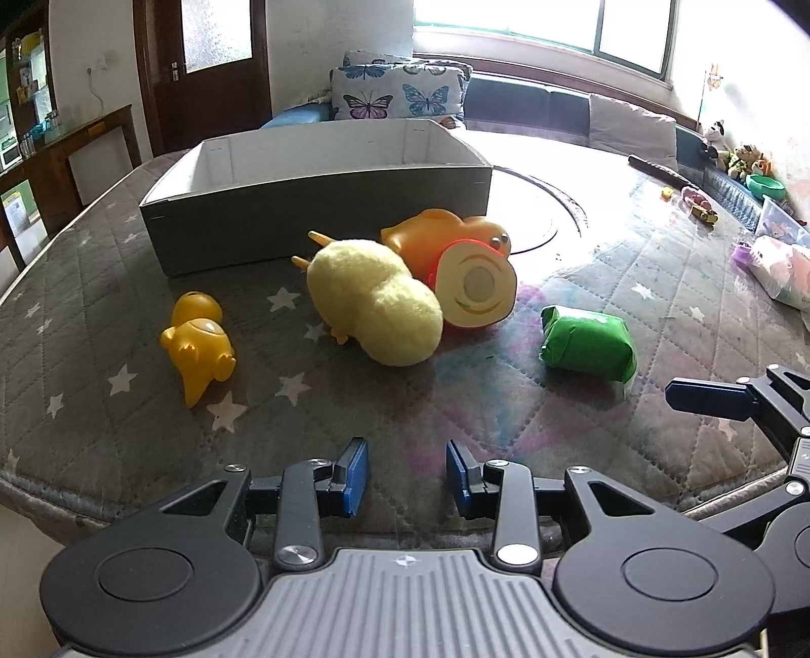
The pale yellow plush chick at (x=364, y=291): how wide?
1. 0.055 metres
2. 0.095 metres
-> 1
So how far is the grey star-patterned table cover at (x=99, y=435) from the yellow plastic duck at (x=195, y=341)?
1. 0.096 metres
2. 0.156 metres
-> 1
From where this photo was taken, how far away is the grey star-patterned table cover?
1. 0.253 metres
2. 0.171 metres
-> 2
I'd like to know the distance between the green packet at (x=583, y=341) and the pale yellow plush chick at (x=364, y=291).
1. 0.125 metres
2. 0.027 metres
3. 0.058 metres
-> 1
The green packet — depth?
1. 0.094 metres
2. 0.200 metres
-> 2
